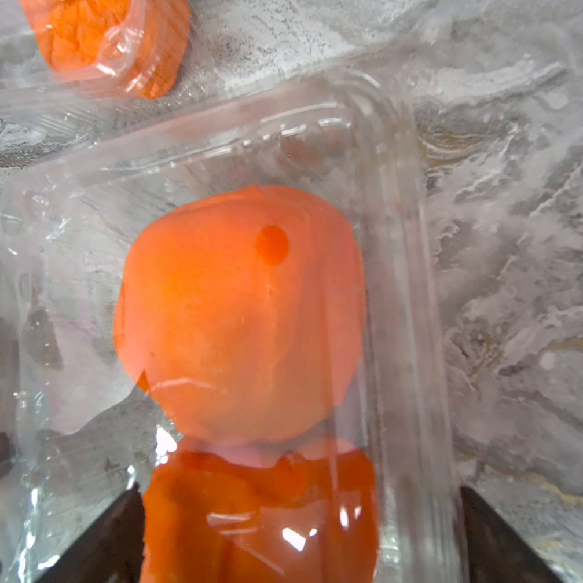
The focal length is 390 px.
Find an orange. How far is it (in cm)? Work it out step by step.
Position in the image: (263, 543)
Edge pixels: (145, 543), (378, 543)
Apparent size = 378 - 145 = 233 px
Physical size ≈ 6.1 cm
Depth = focal length * physical size / apparent size = 390 * 6.1 / 233 = 10.2 cm
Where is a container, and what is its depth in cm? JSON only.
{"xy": [316, 140], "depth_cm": 16.0}
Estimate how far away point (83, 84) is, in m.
0.160
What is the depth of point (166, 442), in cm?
17.6
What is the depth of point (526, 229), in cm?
13.1
